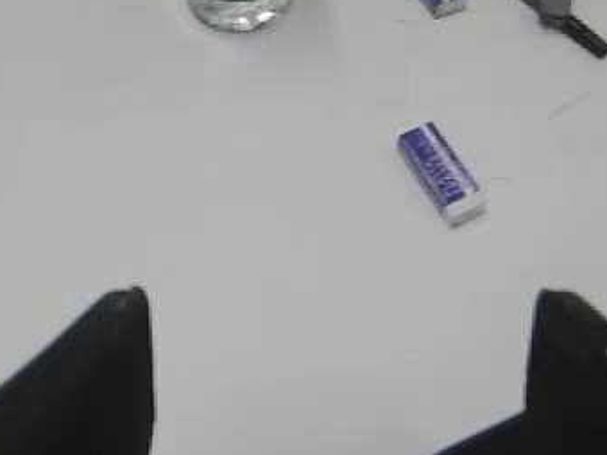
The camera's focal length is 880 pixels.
How far should the hand move laterally to line up with the blue-and-white eraser near (423,147)?
A. left by 45 mm B. right by 45 mm
Answer: B
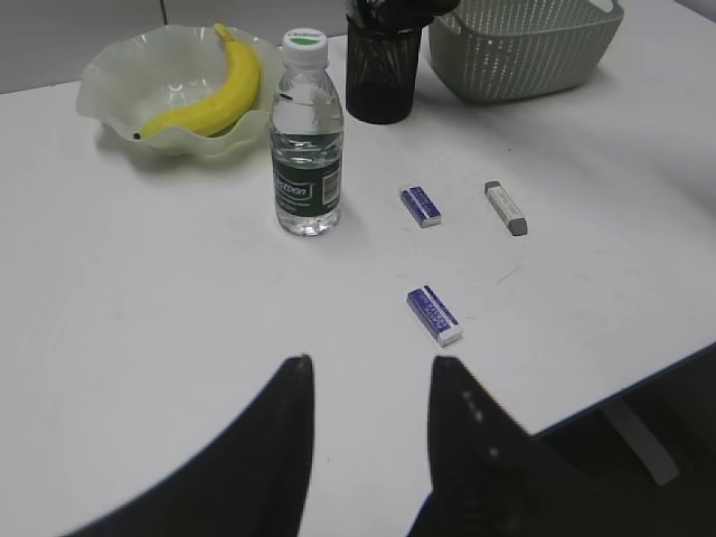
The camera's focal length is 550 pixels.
How far should the hand move laterally to line up with the blue-and-white eraser near (443,327)?
A. right by 61 mm B. left by 61 mm
Answer: A
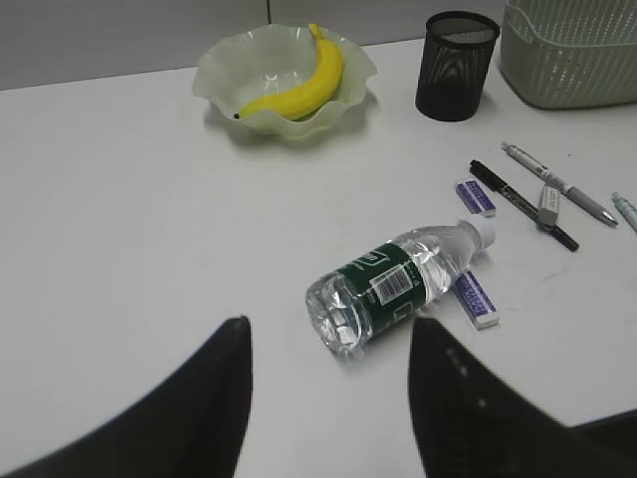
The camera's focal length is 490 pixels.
How far should the hand move laterally to line up with the eraser near (470,191)?
A. right by 149 mm B. left by 149 mm
Answer: A
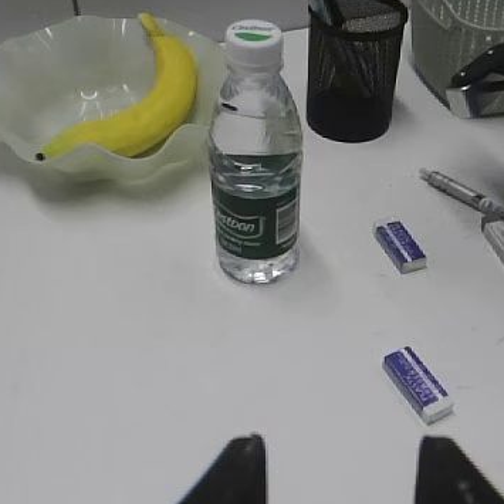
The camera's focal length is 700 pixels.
How far should the hand move laterally to line up with the blue-and-white eraser near (403,366)?
A. right by 46 mm B. left by 46 mm
Answer: A
